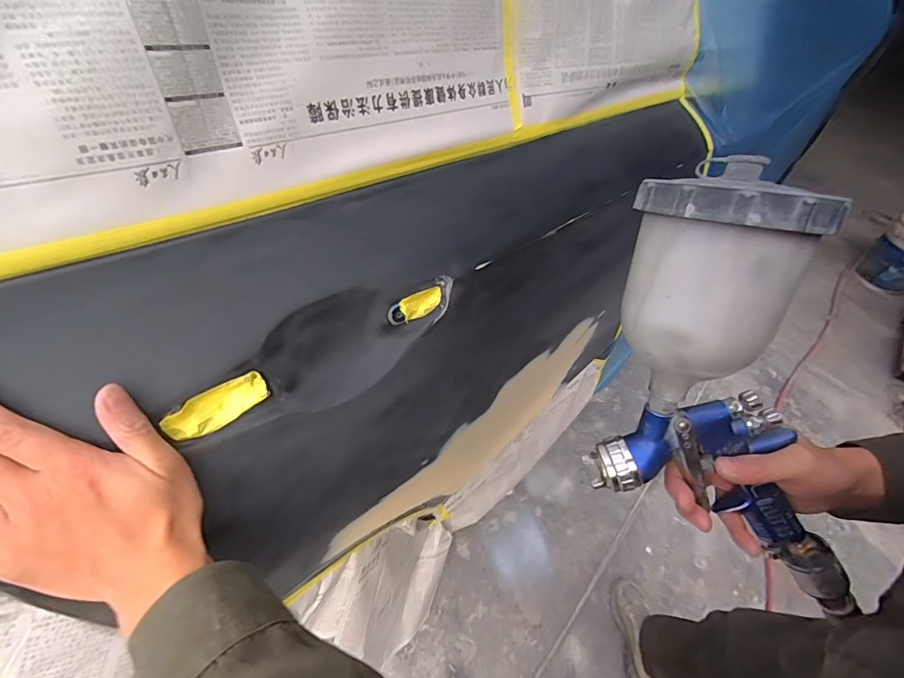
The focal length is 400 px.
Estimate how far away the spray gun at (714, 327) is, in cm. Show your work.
Edges: (760, 155), (768, 556)
Real size ≈ 28.9 cm
Size in pixels = sqrt((768 - 760)^2 + (556 - 155)^2) = 401 px
Depth = focal length * real size / size in pixels = 400 * 28.9 / 401 = 28.8 cm
